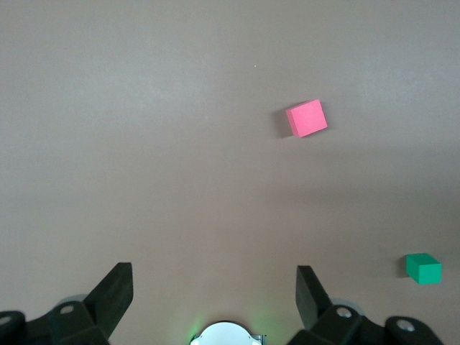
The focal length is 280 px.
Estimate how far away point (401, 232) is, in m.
0.661
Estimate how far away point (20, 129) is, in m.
0.634
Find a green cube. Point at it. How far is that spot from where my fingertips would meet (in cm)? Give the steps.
Where the fingertips would meet: pixel (214, 280), depth ~ 16.4 cm
Green cube: pixel (424, 267), depth ~ 62.5 cm
Ahead = object depth - fingertip depth = 62.5 - 16.4 = 46.1 cm
Right of the fingertips ~ 44.6 cm
Down from the fingertips ~ 14.7 cm
Distance = sqrt(ahead**2 + right**2 + down**2) = sqrt(46.1**2 + 44.6**2 + 14.7**2) = 65.8 cm
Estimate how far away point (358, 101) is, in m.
0.602
